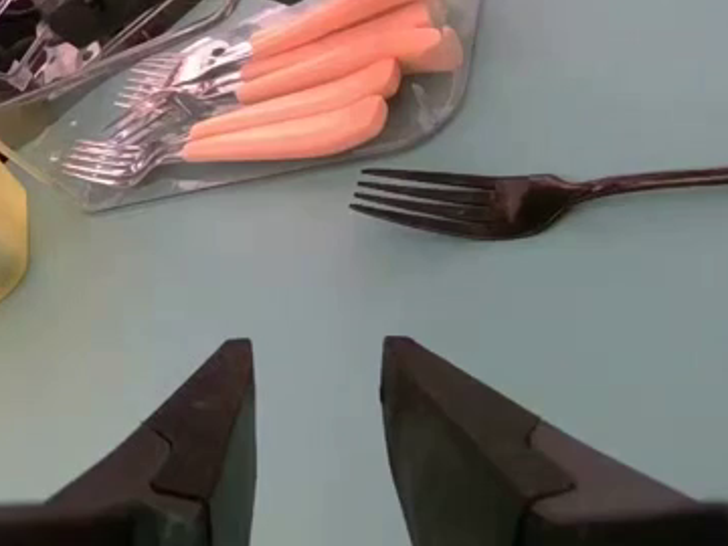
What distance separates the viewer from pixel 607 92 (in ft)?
0.767

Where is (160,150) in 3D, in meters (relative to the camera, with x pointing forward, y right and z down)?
(0.335, -0.108, -0.065)

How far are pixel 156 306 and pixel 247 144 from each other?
83 millimetres

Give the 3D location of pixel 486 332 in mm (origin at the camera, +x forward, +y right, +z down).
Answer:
(200, 34, 17)

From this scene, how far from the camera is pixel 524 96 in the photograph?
25.1 cm

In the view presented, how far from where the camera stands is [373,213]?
24.2 cm

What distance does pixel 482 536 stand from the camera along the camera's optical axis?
7.1 cm

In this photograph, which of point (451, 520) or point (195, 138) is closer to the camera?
point (451, 520)

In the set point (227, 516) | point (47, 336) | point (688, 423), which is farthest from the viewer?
point (47, 336)

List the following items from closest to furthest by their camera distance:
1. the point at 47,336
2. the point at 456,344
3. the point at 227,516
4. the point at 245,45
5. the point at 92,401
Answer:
the point at 227,516 < the point at 456,344 < the point at 92,401 < the point at 47,336 < the point at 245,45

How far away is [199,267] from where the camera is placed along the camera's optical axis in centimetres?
27.8

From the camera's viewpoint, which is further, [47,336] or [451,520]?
[47,336]

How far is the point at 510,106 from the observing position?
25.1 centimetres

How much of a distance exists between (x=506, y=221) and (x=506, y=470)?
157 millimetres

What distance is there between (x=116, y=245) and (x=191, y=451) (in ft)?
0.916

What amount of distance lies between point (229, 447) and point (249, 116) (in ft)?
0.833

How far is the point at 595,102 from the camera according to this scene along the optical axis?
234 mm

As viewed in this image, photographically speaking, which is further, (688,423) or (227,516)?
(688,423)

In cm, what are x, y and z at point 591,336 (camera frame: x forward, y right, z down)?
(18.6, 5.9, 1.7)

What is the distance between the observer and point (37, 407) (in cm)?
27.2

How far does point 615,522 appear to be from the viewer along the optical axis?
51 mm

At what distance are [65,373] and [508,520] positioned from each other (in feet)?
0.847

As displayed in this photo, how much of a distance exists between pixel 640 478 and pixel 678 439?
107 millimetres
